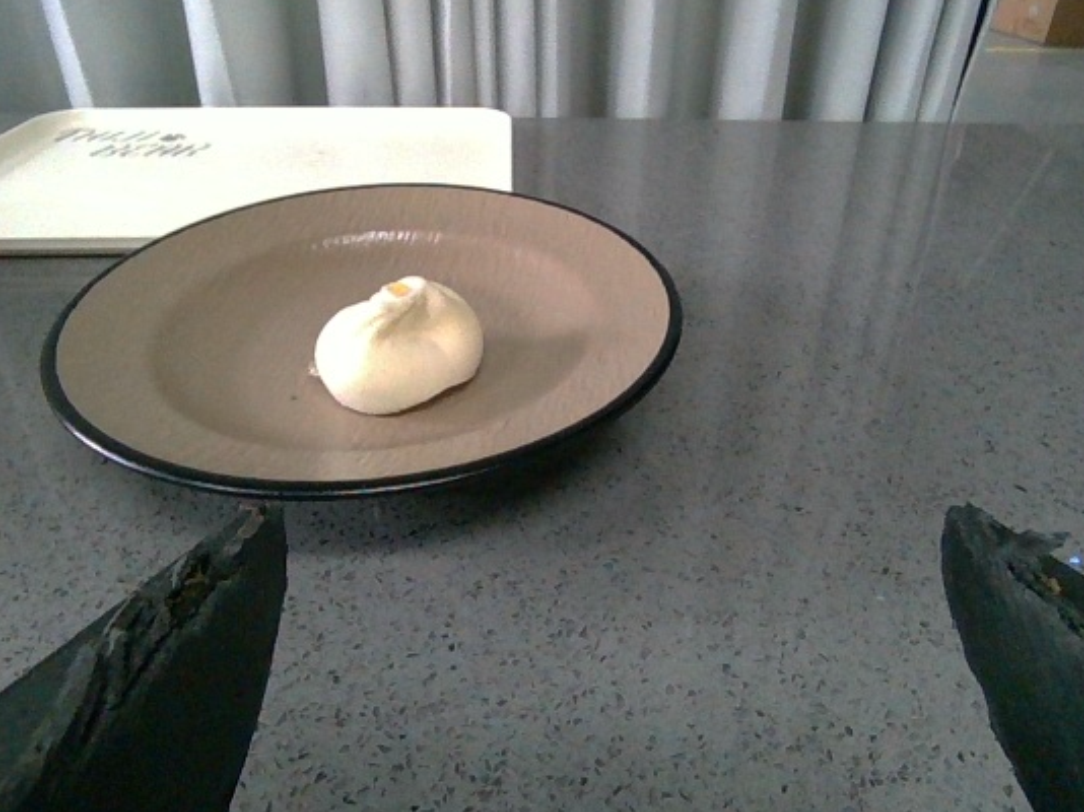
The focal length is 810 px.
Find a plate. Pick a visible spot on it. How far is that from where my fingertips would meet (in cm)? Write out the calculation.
Where the fingertips would meet: at (594, 528), depth ≈ 10.0 cm
Plate: at (175, 362), depth ≈ 29.8 cm
Forward = object depth - fingertip depth = 29.8 - 10.0 = 19.8 cm
Right of the fingertips ≈ -13.9 cm
Down from the fingertips ≈ -1.7 cm
Total distance = √(forward² + right² + down²) = √(19.8² + (-13.9)² + (-1.7)²) = 24.3 cm
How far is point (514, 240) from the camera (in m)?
0.37
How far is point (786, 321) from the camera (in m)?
0.39
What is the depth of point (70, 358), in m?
0.27
